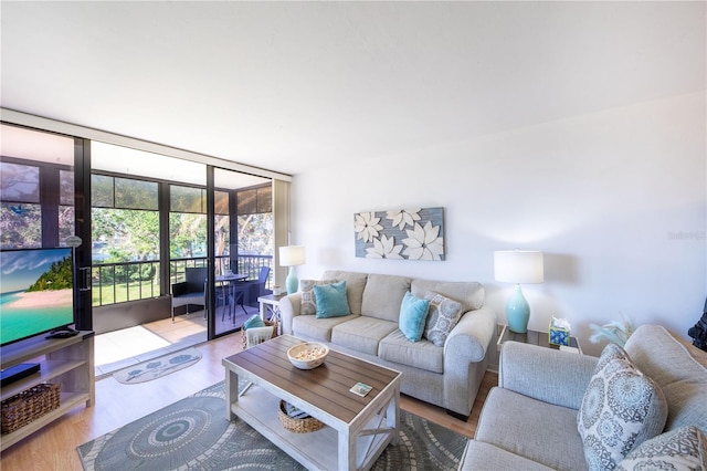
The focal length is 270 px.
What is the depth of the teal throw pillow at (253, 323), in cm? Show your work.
Edge pixels: (242, 325), (264, 321)
Real size: about 24.5 cm
Apparent size = sqrt((264 - 242)^2 + (325 - 321)^2) = 22 px
Depth = focal length * real size / apparent size = 270 * 24.5 / 22 = 300.7 cm
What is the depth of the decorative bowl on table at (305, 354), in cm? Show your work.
Edge pixels: (286, 354), (329, 352)
Real size: about 30.3 cm
Apparent size = sqrt((329 - 286)^2 + (354 - 352)^2) = 43 px
Depth = focal length * real size / apparent size = 270 * 30.3 / 43 = 190.3 cm
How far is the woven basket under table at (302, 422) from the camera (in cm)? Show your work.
Edge pixels: (279, 402), (323, 427)
Real size: about 31.6 cm
Apparent size = sqrt((323 - 279)^2 + (427 - 402)^2) = 51 px
Depth = focal length * real size / apparent size = 270 * 31.6 / 51 = 167.3 cm
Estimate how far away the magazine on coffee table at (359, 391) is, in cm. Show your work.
Edge pixels: (352, 386), (369, 393)
Real size: about 10.6 cm
Apparent size = sqrt((369 - 352)^2 + (393 - 386)^2) = 18 px
Depth = focal length * real size / apparent size = 270 * 10.6 / 18 = 159.0 cm
